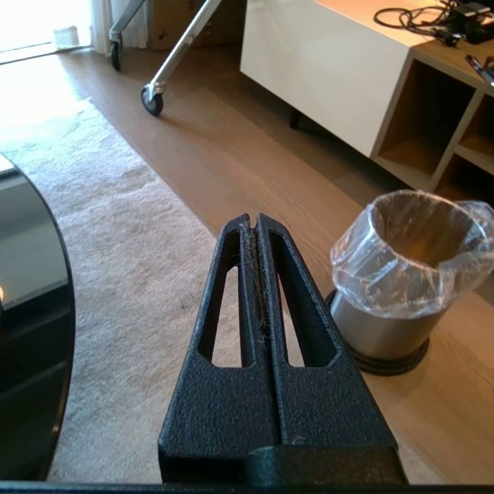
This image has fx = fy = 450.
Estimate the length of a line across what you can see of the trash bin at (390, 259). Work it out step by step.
Actual span ≈ 21.3 cm
Endpoints: (350, 227), (449, 307)
Span in pixels = sqrt((449 - 350)^2 + (307 - 227)^2) = 127 px
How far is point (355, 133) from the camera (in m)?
1.258
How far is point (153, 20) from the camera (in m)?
1.885
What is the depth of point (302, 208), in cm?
126.4
